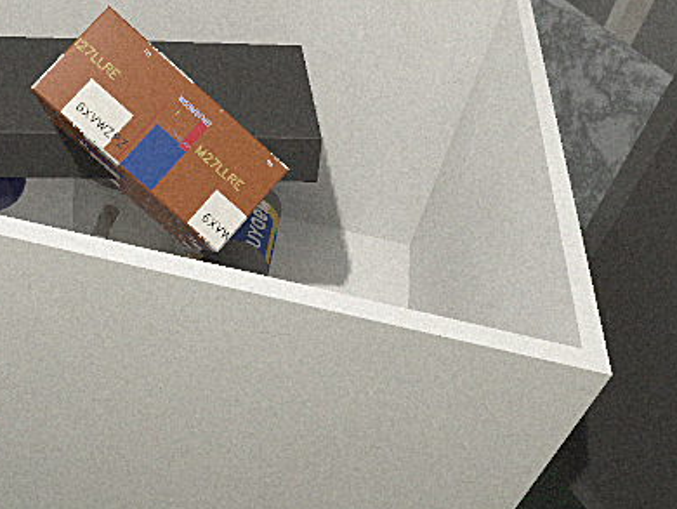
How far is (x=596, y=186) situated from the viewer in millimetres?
673

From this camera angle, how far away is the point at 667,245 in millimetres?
305

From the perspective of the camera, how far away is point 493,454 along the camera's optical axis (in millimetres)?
299

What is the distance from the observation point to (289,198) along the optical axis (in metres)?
0.603

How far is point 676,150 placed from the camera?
0.957 feet

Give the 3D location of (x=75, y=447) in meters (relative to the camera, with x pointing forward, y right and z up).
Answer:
(0.323, -0.106, -0.077)

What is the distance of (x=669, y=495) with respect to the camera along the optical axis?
0.335 metres

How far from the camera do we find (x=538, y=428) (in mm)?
286

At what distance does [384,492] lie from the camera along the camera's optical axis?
0.322 m

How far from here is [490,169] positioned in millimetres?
435
